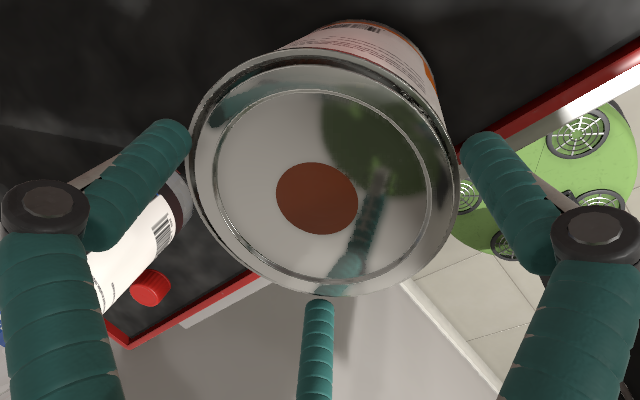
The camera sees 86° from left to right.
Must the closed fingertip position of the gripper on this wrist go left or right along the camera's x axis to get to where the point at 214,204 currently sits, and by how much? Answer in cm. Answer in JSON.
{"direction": "left", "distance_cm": 4.5}

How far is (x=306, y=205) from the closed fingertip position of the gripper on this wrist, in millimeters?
8

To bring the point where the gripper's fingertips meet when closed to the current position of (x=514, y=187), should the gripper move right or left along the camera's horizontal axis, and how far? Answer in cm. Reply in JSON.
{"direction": "right", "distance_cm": 4.6}

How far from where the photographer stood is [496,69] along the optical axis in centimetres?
20.1

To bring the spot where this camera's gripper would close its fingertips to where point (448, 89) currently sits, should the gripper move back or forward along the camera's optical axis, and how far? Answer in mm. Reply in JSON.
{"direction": "forward", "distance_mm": 83}

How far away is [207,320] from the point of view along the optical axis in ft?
2.30

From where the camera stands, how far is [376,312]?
120.8 cm

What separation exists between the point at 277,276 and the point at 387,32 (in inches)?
5.43

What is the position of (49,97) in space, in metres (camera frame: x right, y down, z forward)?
(-0.219, -0.083, 0.279)

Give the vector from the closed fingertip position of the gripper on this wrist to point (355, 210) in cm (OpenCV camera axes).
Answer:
(1.2, 0.0, 0.1)

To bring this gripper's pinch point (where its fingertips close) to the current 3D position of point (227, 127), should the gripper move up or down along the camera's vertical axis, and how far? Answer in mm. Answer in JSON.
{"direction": "up", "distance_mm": 30}

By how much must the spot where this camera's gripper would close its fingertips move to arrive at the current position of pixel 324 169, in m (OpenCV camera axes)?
(0.001, -0.015, -0.006)

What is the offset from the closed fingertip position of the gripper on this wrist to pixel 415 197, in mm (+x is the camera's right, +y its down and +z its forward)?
(33, -5, -7)

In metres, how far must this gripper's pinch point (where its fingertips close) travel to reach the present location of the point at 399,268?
0.04

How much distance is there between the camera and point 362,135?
11.5 cm

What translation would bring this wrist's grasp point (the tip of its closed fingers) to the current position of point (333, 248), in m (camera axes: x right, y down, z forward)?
(0.005, 0.016, 0.013)

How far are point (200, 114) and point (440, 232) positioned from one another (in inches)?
3.86

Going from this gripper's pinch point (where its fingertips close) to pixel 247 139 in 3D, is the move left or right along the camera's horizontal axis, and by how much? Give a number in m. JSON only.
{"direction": "left", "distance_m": 0.027}

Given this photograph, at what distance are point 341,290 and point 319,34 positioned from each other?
0.11 m

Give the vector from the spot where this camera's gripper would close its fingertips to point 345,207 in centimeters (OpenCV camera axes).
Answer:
(0.9, -0.1, 0.1)
